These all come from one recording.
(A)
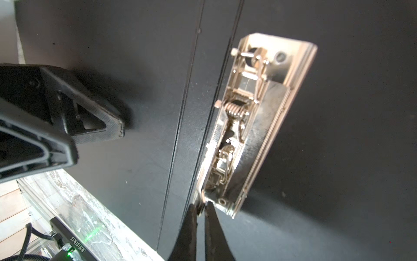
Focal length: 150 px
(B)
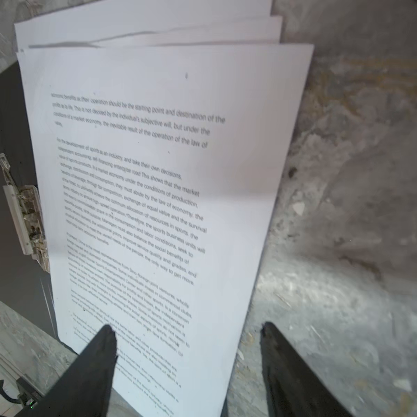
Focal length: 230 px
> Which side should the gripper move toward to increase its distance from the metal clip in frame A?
left
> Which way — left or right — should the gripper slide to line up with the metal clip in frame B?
left
